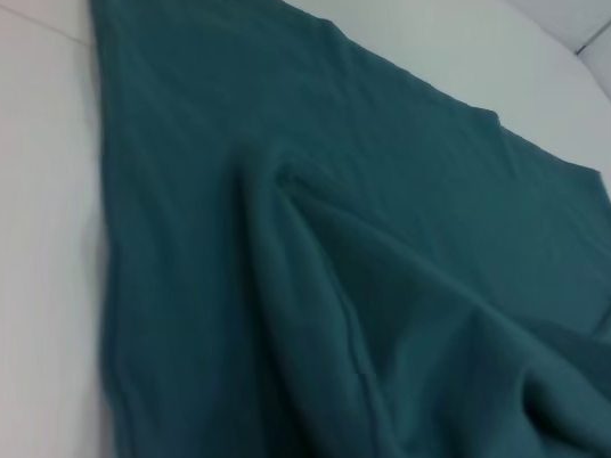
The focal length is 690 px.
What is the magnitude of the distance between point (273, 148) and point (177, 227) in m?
0.101

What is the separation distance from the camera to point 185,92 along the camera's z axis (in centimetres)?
33.3

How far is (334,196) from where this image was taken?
0.363 meters

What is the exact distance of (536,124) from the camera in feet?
2.342

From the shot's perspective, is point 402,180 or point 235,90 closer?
point 235,90

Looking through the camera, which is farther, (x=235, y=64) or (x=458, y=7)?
(x=458, y=7)

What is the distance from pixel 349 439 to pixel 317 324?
0.049 metres

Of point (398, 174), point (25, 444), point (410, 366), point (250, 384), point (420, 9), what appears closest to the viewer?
point (25, 444)

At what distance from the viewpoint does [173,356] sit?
0.224 metres

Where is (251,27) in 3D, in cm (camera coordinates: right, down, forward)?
(-3.3, -12.2, 42.7)

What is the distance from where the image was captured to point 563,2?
106.1cm

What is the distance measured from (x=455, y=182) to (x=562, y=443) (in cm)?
20.9

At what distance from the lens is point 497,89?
27.81 inches

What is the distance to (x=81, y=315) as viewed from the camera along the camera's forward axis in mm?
216

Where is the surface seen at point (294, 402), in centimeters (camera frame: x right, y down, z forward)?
(-0.4, 6.2, 24.7)

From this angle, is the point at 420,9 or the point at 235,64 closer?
the point at 235,64

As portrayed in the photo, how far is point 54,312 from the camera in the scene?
210 mm

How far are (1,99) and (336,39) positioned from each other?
0.296m

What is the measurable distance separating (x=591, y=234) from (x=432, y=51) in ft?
0.696

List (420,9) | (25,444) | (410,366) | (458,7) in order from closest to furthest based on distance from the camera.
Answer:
(25,444), (410,366), (420,9), (458,7)

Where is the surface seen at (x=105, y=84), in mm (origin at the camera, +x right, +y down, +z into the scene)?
(-85, -61, 296)

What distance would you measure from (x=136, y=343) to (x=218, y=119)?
0.488 feet

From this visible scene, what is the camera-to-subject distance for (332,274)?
0.313 m
